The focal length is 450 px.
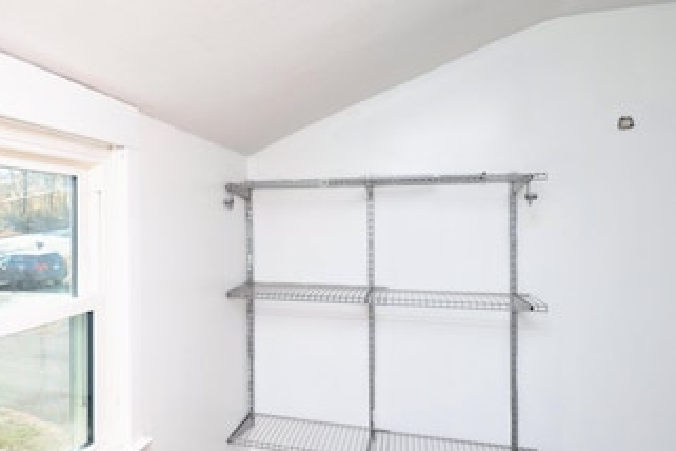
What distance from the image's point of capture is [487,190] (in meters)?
2.28

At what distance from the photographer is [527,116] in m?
2.26

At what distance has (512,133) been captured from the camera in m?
2.26

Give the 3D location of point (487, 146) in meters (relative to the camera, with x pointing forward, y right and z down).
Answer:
(2.27, 0.66, -0.38)

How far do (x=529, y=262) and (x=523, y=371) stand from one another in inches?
19.9

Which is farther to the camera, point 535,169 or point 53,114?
point 535,169

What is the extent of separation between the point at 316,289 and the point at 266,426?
763 mm

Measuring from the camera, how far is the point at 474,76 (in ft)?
7.47

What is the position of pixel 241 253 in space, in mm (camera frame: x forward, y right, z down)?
(2317, -544, 146)

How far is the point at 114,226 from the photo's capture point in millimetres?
1320

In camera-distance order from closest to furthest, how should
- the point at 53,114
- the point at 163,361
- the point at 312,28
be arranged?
1. the point at 53,114
2. the point at 312,28
3. the point at 163,361

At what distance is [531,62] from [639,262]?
1.00 metres

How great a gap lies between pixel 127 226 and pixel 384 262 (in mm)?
1346

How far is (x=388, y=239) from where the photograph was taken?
2.33 meters

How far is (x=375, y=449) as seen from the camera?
2224 mm

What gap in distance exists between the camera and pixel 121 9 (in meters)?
0.84

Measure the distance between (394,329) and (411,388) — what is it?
0.96ft

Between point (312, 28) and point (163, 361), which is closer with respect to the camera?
point (312, 28)

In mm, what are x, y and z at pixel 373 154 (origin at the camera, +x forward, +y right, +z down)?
(2325, 140, -362)

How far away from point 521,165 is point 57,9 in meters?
2.01

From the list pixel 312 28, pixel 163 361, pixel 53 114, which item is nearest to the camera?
pixel 53 114

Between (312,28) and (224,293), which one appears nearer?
(312,28)

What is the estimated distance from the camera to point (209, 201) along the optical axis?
76.8 inches
